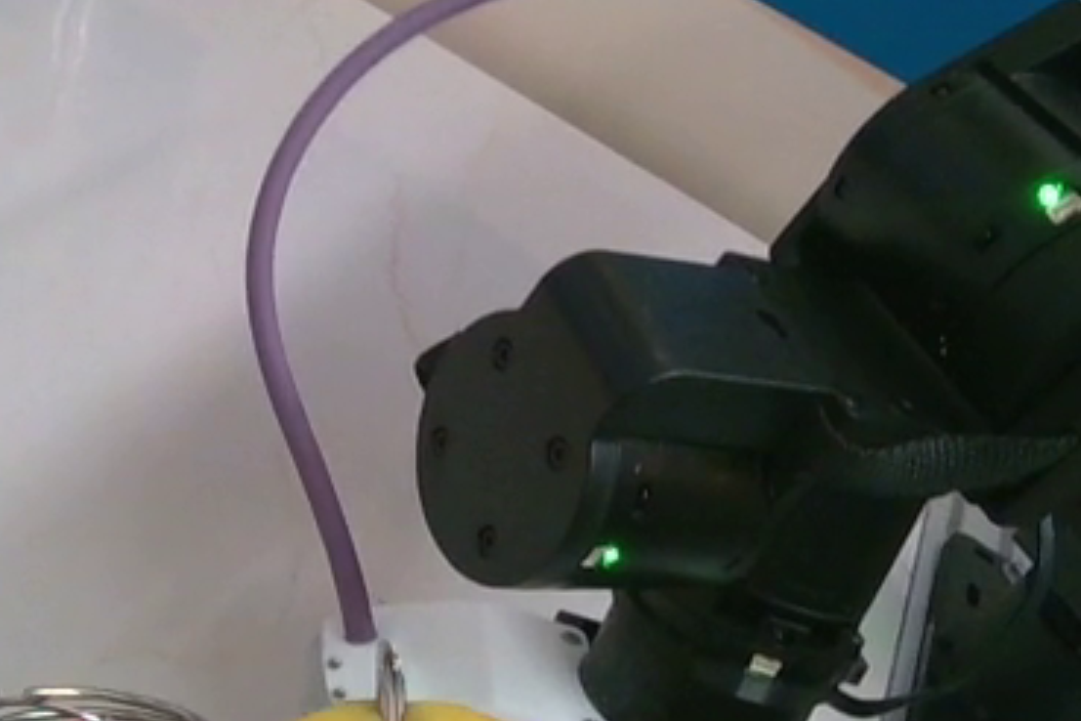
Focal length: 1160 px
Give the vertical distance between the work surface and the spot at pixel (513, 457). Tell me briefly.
It's 19.3 centimetres up.
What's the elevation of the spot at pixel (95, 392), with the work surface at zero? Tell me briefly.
Its height is 0.0 centimetres.
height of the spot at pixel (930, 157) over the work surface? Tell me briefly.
It's 25.9 centimetres up.
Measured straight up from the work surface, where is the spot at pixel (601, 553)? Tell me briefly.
Its height is 19.2 centimetres.
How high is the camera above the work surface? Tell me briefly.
It's 34.2 centimetres up.
